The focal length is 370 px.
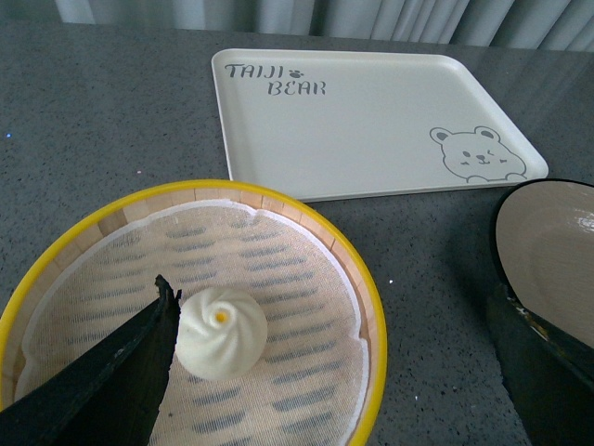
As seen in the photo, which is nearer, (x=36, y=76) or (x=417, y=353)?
(x=417, y=353)

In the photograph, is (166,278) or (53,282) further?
(166,278)

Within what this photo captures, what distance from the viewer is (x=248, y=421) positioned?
0.714ft

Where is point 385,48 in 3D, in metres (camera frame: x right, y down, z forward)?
(0.145, -0.292, 0.600)

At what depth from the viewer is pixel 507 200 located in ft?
1.121

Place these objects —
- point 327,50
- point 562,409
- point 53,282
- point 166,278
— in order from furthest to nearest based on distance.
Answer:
point 327,50 → point 166,278 → point 53,282 → point 562,409

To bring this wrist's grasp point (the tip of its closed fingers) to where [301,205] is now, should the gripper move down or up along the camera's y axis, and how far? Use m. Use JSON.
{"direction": "up", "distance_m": 0.038}

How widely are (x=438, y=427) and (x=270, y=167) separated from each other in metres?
0.272

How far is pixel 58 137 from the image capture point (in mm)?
371

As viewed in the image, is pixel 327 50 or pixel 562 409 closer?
pixel 562 409

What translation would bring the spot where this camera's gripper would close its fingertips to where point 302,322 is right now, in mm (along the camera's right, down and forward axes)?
(-5, 45, 158)

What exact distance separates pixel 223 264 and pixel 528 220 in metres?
0.288

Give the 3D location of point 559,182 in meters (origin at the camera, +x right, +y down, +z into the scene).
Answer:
(0.265, -0.046, 0.370)

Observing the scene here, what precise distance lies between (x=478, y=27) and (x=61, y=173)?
68.0cm

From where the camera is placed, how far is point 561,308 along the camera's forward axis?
31.0 centimetres

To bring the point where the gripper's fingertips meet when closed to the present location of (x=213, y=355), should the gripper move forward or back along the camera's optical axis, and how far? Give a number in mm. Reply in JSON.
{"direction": "forward", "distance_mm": 108}

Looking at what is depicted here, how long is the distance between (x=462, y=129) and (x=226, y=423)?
45.2 cm

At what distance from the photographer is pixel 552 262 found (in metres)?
0.338

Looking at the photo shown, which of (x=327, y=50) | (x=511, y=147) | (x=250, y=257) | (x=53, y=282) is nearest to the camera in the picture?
(x=53, y=282)

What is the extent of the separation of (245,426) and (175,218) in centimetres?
15.3

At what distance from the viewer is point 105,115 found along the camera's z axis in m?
0.402

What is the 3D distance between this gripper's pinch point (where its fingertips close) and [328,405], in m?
0.153

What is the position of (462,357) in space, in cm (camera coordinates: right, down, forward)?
(13.3, 10.4, 29.6)

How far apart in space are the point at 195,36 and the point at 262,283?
0.435 m

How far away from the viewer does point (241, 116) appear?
0.437m

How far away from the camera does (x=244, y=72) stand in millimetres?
501

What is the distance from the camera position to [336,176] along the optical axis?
395 mm
